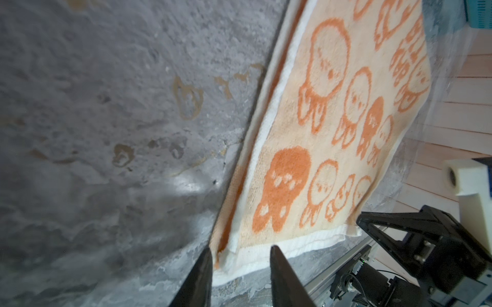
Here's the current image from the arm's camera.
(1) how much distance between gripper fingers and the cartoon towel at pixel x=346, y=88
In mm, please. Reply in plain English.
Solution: The cartoon towel at pixel x=346, y=88 lies roughly 140 millimeters from the fingertips.
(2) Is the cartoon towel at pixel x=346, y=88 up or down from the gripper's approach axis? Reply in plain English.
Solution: To aim directly at the cartoon towel at pixel x=346, y=88, the end effector must shift, in its own frame, up.
